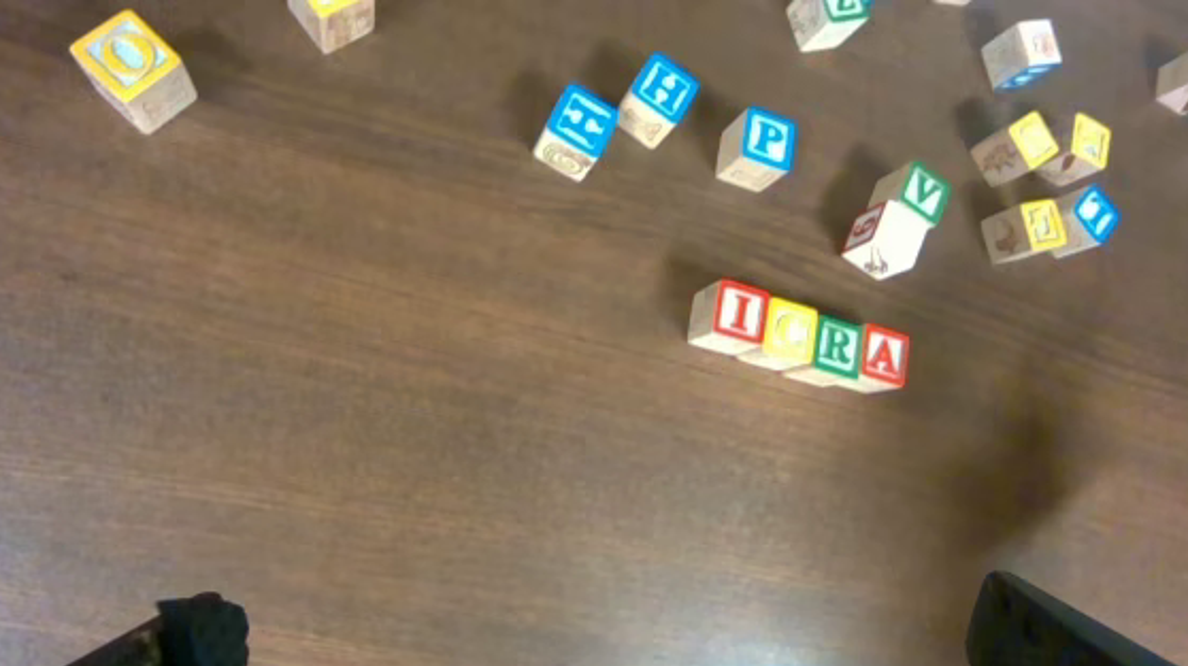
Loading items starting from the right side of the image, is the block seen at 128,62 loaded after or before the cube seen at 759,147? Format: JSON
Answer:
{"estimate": "after"}
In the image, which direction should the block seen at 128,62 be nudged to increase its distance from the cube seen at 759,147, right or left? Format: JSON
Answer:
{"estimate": "left"}
